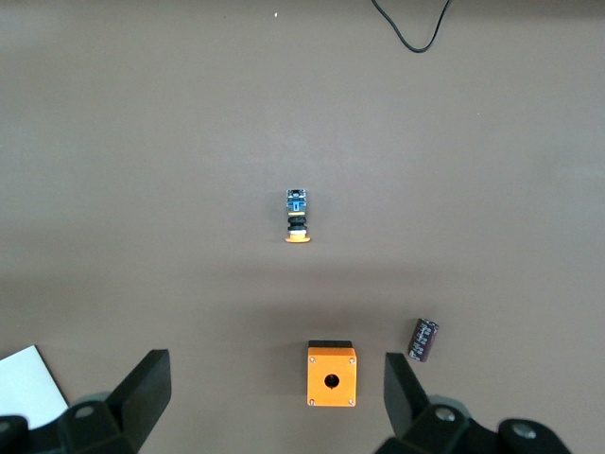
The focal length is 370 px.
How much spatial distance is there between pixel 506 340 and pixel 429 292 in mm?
150

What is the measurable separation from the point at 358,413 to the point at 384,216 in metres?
0.33

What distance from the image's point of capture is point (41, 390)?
0.58 meters

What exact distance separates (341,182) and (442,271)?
0.715ft

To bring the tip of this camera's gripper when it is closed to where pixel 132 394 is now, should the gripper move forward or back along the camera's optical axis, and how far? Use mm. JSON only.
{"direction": "back", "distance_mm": 47}

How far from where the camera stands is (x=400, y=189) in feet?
1.90

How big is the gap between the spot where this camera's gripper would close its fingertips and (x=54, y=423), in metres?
0.09

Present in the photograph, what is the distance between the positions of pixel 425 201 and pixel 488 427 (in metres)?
0.39

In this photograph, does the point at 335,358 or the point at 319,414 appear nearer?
the point at 335,358

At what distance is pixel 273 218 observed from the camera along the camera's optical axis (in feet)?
1.93

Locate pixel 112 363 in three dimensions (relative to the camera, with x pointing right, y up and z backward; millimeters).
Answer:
(-325, -228, -611)

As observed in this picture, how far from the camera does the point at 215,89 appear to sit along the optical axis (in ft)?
1.89

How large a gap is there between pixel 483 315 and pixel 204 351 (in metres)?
0.46

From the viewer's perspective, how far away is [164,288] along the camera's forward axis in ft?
1.97

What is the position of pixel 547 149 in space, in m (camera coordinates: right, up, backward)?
(0.383, 0.124, -0.571)

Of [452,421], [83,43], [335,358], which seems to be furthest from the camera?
[83,43]

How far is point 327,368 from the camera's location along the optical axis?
1.771 ft

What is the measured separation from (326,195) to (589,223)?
16.61 inches

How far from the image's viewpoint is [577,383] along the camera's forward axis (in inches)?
23.46

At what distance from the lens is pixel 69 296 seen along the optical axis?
604mm

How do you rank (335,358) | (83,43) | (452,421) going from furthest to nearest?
(83,43) > (335,358) > (452,421)

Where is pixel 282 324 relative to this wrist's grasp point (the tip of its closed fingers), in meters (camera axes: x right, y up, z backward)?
(-0.026, -0.098, -0.436)

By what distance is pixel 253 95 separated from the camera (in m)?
0.57

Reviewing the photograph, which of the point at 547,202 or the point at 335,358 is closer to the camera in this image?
the point at 335,358

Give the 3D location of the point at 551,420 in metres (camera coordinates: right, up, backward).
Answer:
(0.409, -0.318, -0.601)

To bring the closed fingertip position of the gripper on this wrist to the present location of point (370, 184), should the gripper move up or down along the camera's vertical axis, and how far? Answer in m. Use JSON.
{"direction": "up", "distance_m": 0.129}
